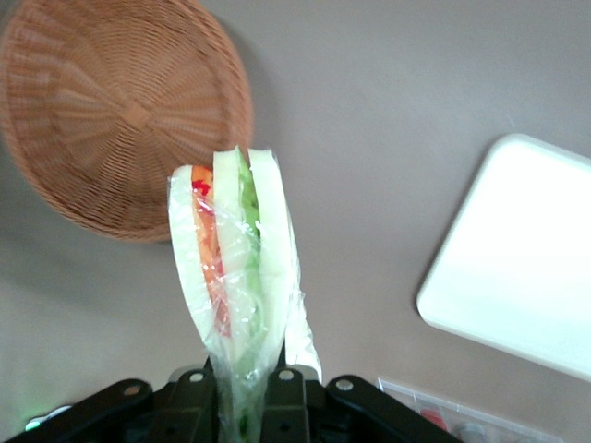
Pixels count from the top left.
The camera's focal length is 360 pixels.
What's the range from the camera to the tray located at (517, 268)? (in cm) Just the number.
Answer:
47.5
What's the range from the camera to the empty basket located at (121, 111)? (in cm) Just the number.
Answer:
43.3
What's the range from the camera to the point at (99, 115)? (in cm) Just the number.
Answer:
43.6
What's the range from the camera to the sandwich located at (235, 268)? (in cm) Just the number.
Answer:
14.1
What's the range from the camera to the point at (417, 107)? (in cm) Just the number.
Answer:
42.7
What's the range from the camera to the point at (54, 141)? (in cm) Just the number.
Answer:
44.2
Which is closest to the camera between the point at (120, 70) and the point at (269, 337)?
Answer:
point at (269, 337)
